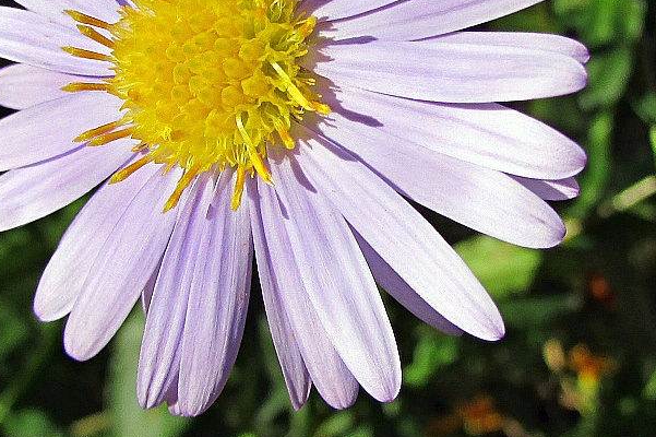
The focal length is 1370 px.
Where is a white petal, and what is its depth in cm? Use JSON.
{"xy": [451, 71], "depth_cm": 8.0}
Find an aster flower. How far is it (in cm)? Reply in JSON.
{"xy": [269, 82], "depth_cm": 8.7}
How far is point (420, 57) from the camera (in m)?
0.08
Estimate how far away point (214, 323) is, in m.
0.08
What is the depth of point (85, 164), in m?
0.09
